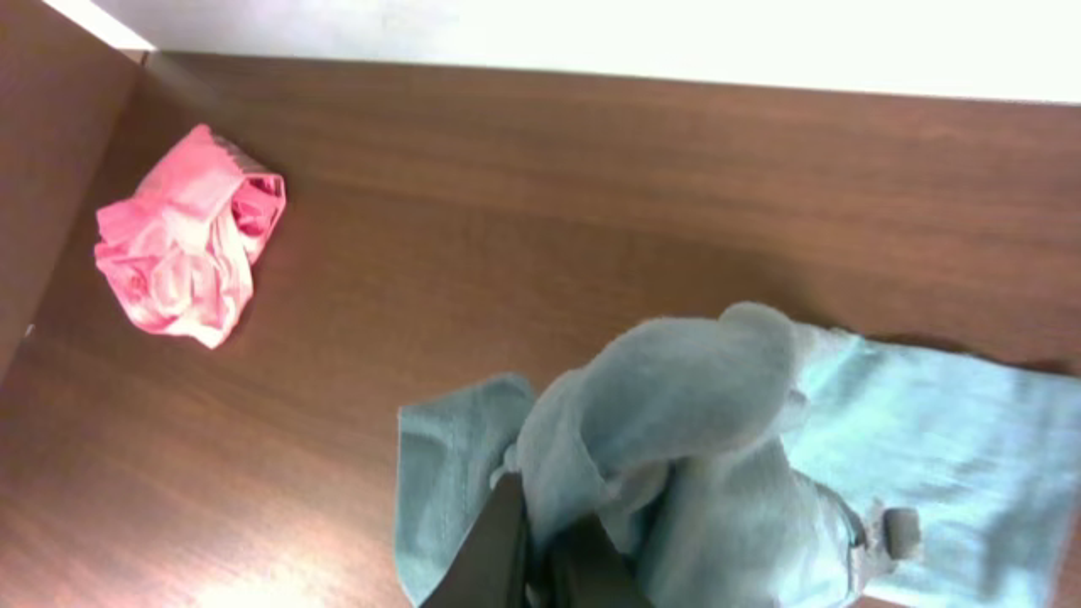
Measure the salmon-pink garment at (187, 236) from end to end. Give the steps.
True size ~ 21.9 cm
Edges: (131, 319), (244, 155)
Size in pixels = sqrt((244 - 131)**2 + (319 - 155)**2) = 199 px
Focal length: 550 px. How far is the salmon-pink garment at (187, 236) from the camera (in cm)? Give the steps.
Distance from the camera = focal length * true size / size in pixels = 550 * 21.9 / 199 = 60.5 cm
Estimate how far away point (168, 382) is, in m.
0.617
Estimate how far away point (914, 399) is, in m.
0.371
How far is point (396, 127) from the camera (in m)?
0.598
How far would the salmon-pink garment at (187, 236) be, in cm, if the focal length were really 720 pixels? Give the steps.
Distance from the camera = focal length * true size / size in pixels = 720 * 21.9 / 199 = 79.2 cm
